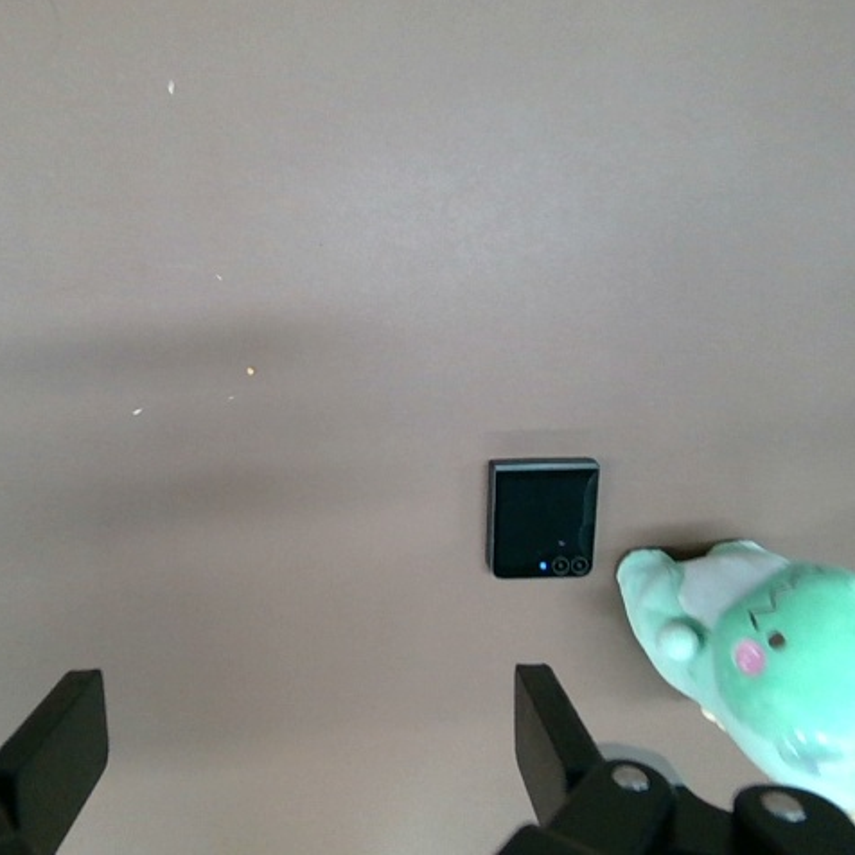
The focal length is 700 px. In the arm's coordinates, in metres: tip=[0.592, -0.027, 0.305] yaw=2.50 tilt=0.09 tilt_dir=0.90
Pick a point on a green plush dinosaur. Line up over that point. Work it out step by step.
Green plush dinosaur: pixel (802, 656)
Going straight down, the gripper lands at: (336, 423)
Gap right in the image ≈ 0.227 m
Gap up in the image ≈ -0.086 m
Image right, in the arm's axes = (cos(yaw), sin(yaw)) = (cos(2.50), sin(2.50)) = (-0.801, 0.598)
Image up, in the arm's axes = (-sin(yaw), cos(yaw)) = (-0.598, -0.801)
Move = gap right × image right + gap up × image up = 0.227 × (-0.801, 0.598) + (-0.086) × (-0.598, -0.801) = (-0.130, 0.205) m
New position = tip + move = (0.592, -0.027) + (-0.130, 0.205) = (0.462, 0.178) m
Length of the move = √((-0.130)² + 0.205²) = 0.243 m
Lined up to begin with (within 0.02 m)? 0.243 ≥ 0.02, so no
